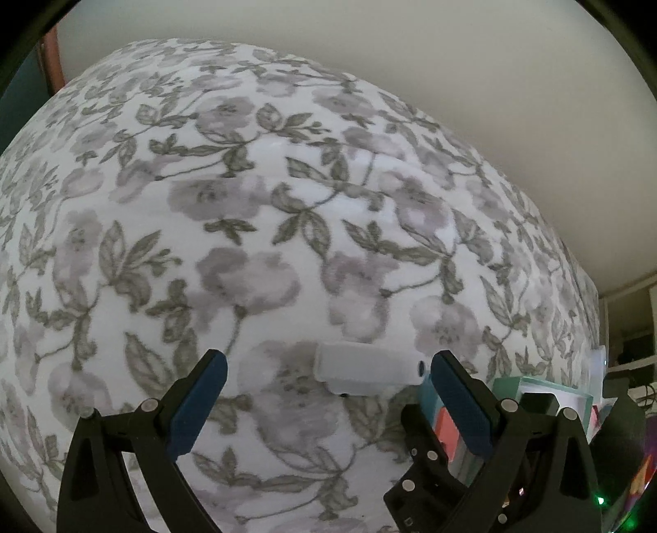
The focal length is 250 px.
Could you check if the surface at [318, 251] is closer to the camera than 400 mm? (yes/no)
Yes
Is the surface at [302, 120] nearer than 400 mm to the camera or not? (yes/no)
Yes
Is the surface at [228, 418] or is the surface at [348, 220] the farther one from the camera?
The surface at [348, 220]
